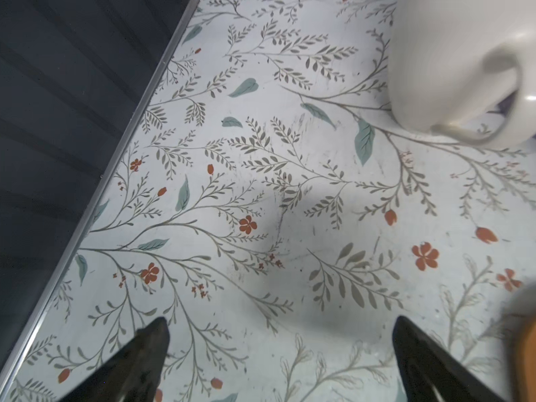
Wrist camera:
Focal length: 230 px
<question>How far am I from the white mug, measured at the fingertips?</question>
<answer>Around 14.6 cm.</answer>
